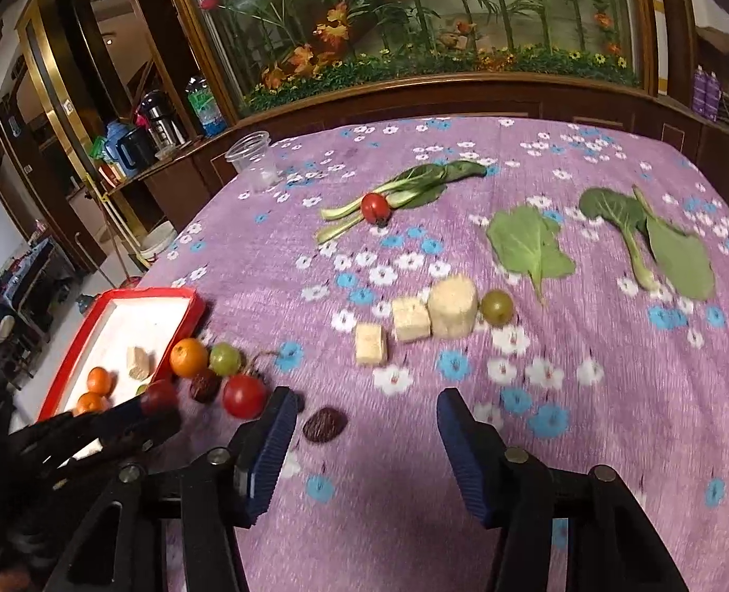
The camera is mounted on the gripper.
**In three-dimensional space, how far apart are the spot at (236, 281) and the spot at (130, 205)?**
2.006 m

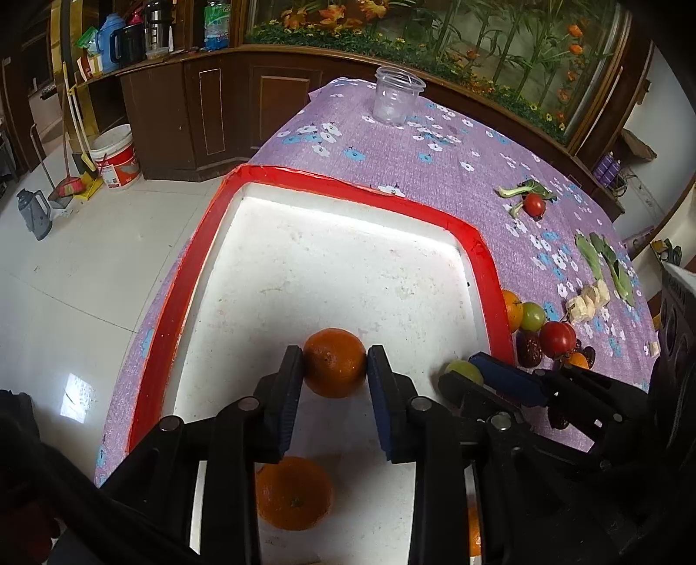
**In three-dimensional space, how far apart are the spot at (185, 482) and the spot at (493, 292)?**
0.212 m

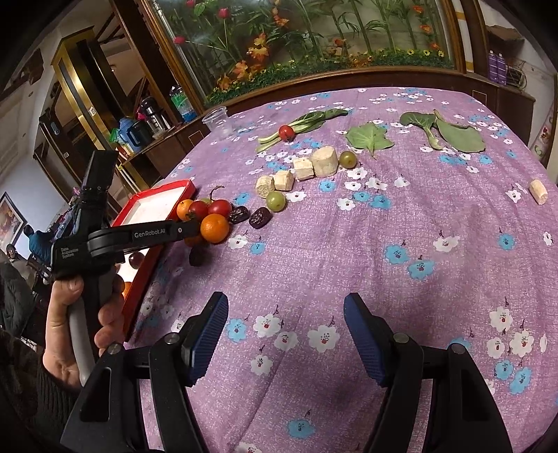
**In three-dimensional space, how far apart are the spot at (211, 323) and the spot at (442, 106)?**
0.600 m

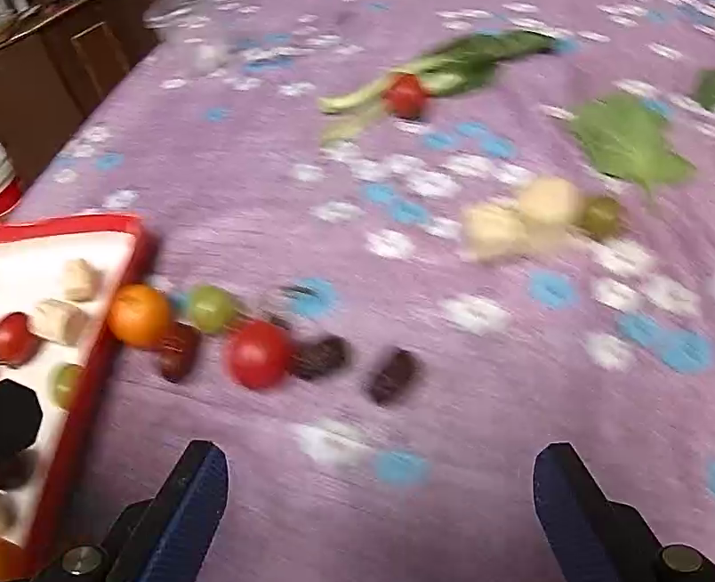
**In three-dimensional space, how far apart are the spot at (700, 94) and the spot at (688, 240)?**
0.173 m

